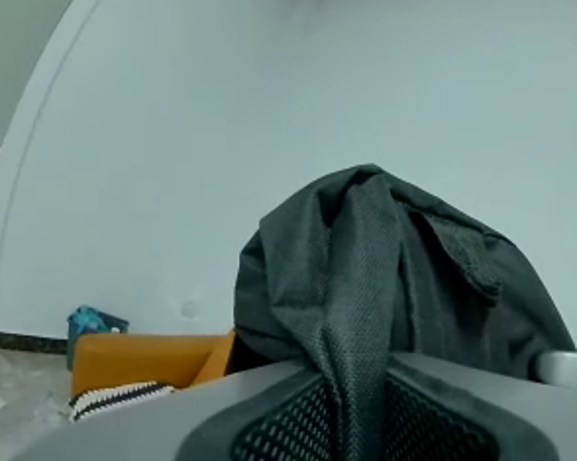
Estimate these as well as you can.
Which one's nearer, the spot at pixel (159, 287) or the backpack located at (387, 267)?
backpack located at (387, 267)
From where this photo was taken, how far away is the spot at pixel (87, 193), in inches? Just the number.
48.8
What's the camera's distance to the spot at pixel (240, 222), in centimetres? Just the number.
149.7
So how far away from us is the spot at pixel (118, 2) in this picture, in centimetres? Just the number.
103.5
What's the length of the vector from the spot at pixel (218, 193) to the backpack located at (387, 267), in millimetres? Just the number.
1615
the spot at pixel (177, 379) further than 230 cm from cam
no
